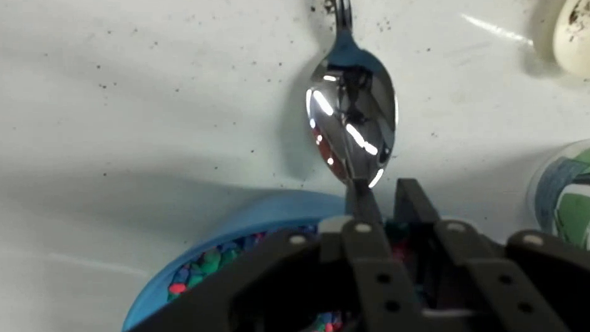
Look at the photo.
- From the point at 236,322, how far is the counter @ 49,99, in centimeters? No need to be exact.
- 17 centimetres
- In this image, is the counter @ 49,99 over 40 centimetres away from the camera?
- No
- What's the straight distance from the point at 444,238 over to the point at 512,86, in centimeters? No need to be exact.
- 14 centimetres
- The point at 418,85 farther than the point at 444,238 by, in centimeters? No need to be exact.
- 10 centimetres
